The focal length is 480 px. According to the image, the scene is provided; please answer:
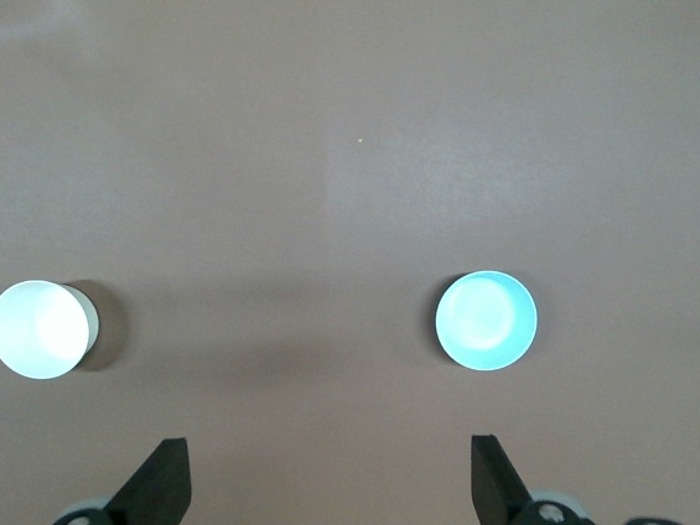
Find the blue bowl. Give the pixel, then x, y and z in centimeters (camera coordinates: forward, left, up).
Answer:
(485,320), at (59.3, -16.9, -7.2)

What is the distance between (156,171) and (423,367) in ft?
1.360

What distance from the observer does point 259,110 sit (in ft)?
1.944

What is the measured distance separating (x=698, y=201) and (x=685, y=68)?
0.161 meters

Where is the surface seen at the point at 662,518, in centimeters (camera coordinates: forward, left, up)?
(60.7, -41.0, -33.6)

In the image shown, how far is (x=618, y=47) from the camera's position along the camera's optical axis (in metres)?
0.570

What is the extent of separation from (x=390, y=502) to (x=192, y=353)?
0.322 m

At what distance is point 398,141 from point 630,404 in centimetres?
44.7

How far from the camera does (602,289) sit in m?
0.591

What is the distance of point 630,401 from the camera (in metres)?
0.599

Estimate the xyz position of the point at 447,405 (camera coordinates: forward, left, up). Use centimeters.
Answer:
(60.8, -12.6, -18.4)

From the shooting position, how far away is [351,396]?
0.611 metres

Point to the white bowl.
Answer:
(39, 327)

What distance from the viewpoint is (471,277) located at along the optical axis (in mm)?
585

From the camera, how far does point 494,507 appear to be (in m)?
0.119

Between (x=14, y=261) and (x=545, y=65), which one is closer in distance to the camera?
(x=545, y=65)

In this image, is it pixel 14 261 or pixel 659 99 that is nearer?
pixel 659 99

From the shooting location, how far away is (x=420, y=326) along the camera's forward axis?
0.603 metres
